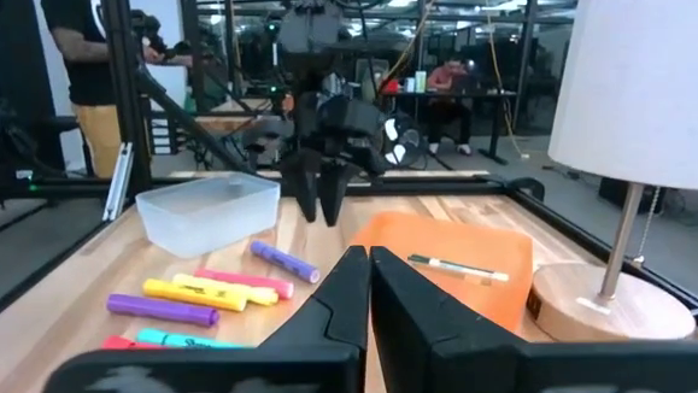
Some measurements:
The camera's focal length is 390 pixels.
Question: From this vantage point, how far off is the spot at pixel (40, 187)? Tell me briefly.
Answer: I'd say 725 millimetres.

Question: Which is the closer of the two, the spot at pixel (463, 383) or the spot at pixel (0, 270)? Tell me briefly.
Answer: The spot at pixel (463, 383) is closer to the camera.

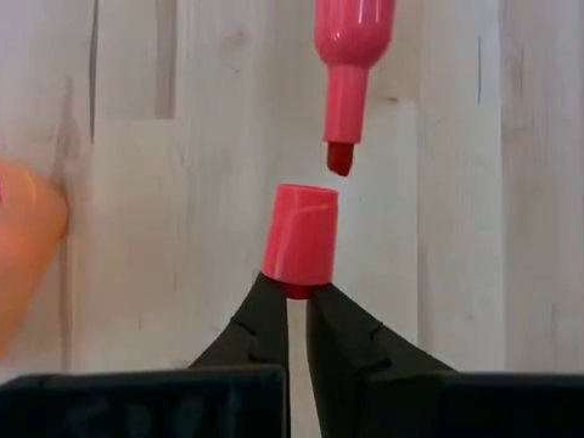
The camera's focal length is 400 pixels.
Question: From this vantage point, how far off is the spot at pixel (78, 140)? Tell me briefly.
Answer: I'd say 204 millimetres.

